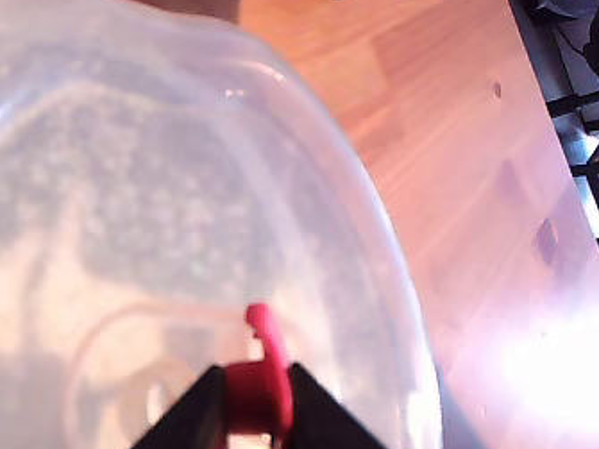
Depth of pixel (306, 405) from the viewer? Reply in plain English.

Measured from the camera, pixel (306, 405) is 0.114 meters away.

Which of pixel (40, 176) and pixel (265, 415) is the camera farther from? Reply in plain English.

Comparing pixel (40, 176) with pixel (265, 415), the object at greater depth is pixel (40, 176).

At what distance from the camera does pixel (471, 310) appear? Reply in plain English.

Relative to the camera, pixel (471, 310) sits at a depth of 0.385 meters.

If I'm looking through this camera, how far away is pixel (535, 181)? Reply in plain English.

Pixel (535, 181) is at a depth of 0.496 meters.

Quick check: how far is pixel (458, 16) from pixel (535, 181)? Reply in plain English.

distance from pixel (458, 16) to pixel (535, 181) is roughly 0.111 meters

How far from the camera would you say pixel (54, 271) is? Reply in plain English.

Seen from the camera, pixel (54, 271) lies at a depth of 0.190 meters.

